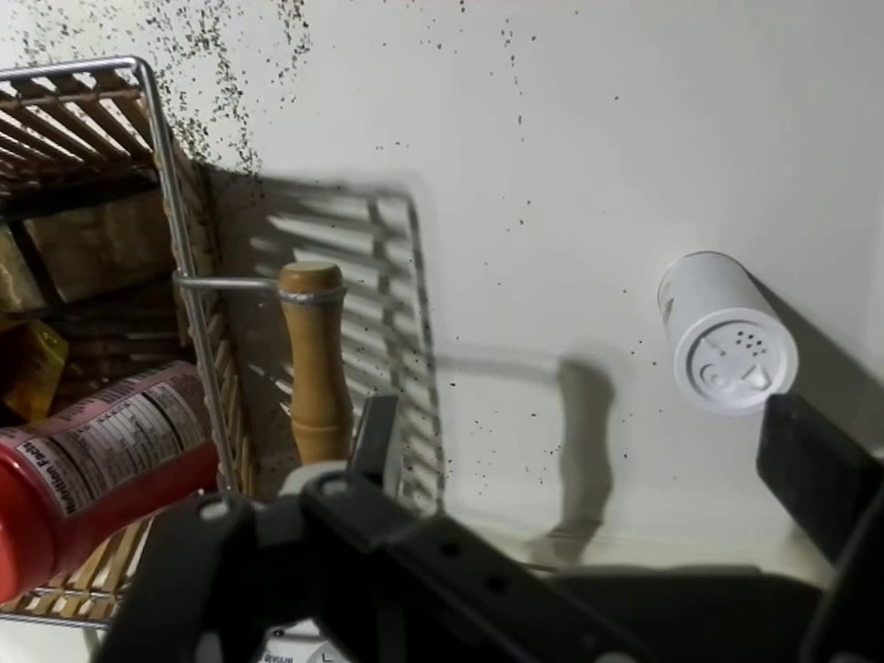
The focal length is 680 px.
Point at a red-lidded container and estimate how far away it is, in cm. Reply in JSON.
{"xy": [58, 480], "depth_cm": 28.2}
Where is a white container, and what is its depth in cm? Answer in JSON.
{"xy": [729, 337], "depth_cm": 23.7}
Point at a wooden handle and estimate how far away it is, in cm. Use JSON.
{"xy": [319, 406], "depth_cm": 23.1}
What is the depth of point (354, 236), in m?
0.349
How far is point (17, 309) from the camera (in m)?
0.303
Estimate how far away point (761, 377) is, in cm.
23.9
